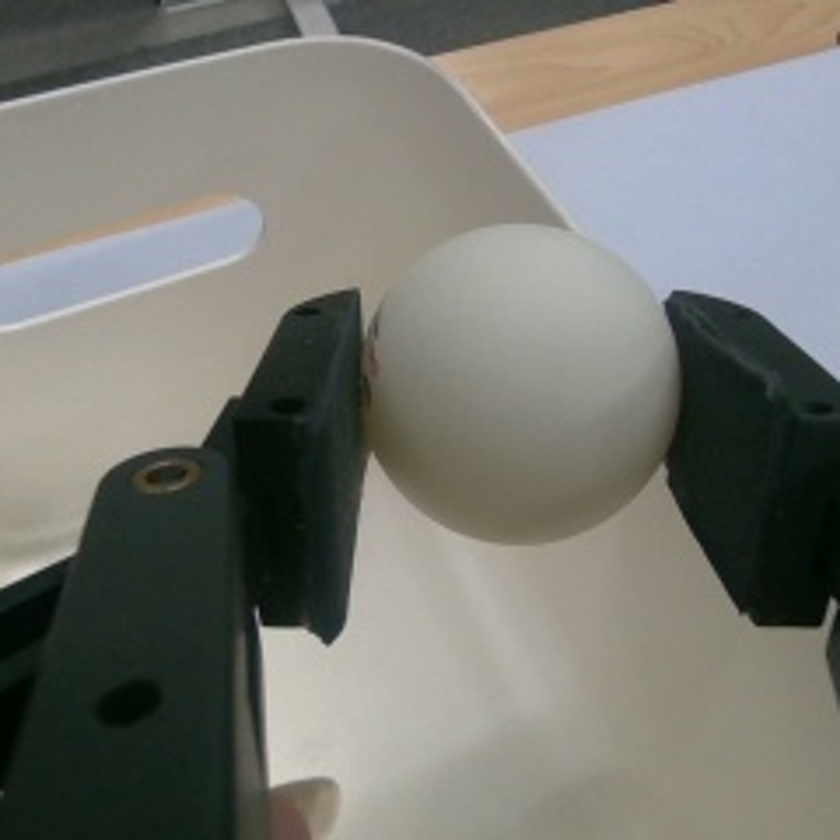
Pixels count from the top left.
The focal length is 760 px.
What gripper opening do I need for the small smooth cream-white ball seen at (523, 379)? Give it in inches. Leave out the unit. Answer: 1.7
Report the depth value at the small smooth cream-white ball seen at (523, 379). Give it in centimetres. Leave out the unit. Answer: 9.9
